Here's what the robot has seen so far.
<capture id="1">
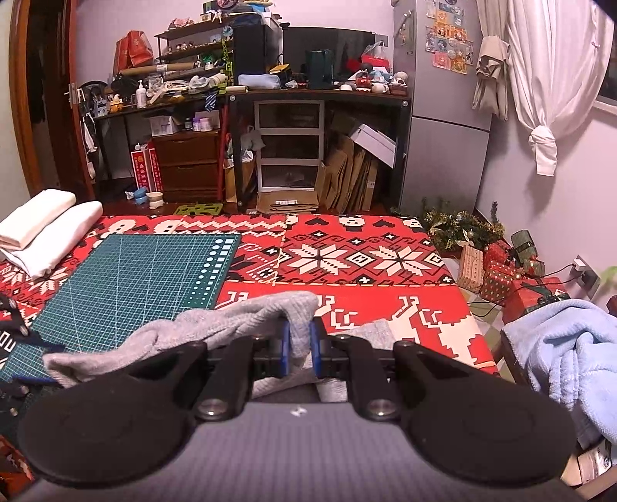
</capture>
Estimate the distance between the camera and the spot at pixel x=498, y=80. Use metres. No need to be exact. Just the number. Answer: 0.9
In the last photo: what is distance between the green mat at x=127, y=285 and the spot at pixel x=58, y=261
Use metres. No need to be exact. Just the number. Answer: 0.2
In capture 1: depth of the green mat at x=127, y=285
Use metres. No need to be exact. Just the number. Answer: 0.4
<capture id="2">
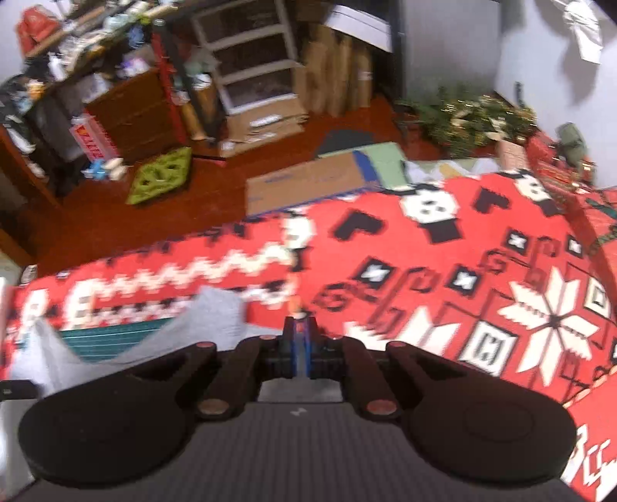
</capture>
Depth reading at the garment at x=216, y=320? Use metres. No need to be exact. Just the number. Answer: 0.2
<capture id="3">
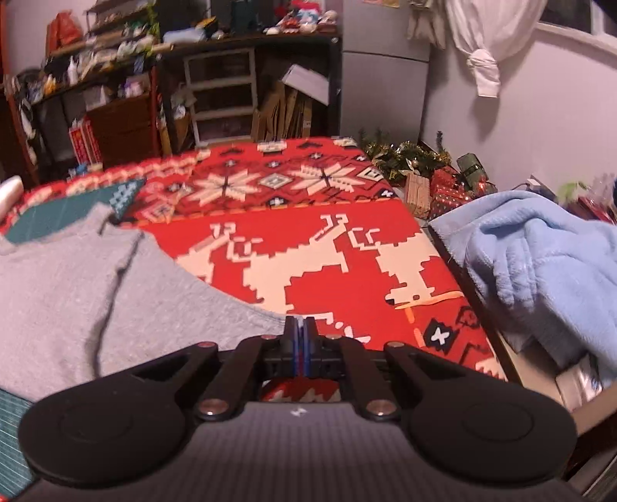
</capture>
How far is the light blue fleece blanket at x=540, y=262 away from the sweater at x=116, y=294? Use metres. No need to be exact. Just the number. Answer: 0.4
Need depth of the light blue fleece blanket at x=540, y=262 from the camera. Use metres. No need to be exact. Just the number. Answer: 0.2
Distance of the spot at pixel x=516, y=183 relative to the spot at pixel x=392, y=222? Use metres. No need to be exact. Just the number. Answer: 1.1
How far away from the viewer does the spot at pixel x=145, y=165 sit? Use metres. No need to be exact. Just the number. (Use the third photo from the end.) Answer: 1.9
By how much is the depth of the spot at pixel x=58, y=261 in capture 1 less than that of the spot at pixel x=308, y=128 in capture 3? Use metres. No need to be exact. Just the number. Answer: 1.2
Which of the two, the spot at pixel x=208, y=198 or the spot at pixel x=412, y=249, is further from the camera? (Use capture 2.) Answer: spot at pixel x=208, y=198
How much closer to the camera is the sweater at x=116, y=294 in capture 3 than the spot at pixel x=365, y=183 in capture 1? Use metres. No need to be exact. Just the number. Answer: 1.4
